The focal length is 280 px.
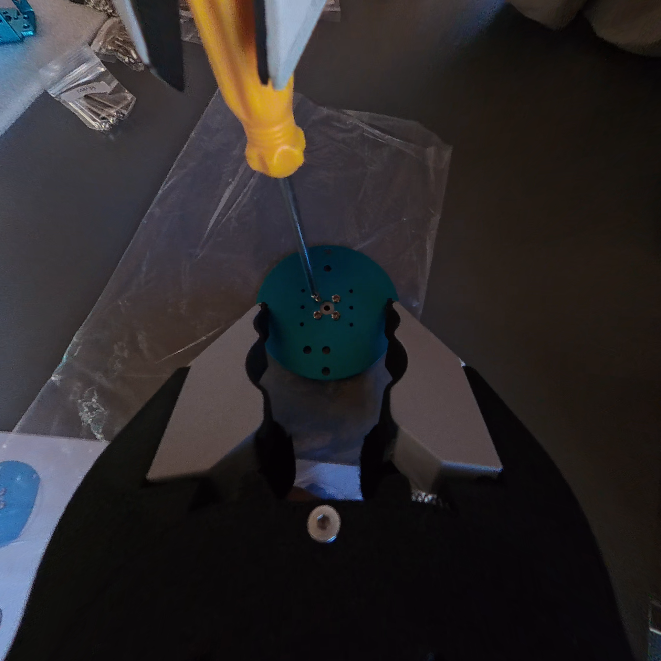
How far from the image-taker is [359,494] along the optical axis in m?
0.135

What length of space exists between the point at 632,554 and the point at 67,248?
337 mm

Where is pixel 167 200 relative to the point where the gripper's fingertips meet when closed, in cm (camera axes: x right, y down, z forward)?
(-10.2, -6.7, 2.1)

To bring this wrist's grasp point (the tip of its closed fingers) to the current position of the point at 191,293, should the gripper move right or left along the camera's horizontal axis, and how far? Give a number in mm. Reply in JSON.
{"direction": "left", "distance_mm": 79}

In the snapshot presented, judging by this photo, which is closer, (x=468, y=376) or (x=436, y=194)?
(x=468, y=376)

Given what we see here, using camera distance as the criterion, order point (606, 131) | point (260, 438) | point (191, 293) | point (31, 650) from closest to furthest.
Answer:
1. point (31, 650)
2. point (260, 438)
3. point (191, 293)
4. point (606, 131)

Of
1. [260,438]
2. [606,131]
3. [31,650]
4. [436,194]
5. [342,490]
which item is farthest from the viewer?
[606,131]

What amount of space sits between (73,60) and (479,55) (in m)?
0.299

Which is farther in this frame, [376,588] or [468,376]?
[468,376]

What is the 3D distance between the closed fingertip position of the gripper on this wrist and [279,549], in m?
0.118

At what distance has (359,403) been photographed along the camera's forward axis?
147 mm

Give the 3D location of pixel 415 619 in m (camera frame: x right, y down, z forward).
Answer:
(0.012, 0.041, 0.040)

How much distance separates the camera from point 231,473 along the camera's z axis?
65mm

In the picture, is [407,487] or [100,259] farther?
[100,259]

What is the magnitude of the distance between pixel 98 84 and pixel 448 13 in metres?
0.282

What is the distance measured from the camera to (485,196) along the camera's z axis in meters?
0.187

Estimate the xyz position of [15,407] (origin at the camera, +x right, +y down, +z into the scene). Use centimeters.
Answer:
(-15.6, 3.8, 13.8)

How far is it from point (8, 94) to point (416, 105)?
0.918 feet

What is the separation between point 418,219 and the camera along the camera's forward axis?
0.179m

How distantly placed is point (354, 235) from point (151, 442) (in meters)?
0.149

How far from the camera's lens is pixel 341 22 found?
0.226 meters

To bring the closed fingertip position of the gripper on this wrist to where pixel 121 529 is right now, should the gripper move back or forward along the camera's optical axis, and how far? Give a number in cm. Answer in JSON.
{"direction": "back", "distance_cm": 10.1}

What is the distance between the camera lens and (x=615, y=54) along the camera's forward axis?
232 mm

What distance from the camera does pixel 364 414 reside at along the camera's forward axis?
14.5 centimetres

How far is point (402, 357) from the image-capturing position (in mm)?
99

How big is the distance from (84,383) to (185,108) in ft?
0.628

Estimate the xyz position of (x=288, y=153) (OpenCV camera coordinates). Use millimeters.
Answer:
(-11, -48, 75)
